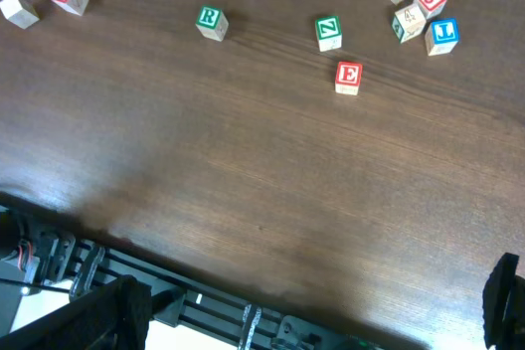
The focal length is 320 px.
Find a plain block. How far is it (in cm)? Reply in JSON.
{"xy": [326, 25], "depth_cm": 42.3}
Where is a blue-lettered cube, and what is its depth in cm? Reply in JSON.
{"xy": [440, 36], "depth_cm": 40.5}
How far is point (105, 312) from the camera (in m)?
0.075
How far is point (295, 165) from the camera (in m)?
0.438
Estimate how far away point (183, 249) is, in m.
0.442
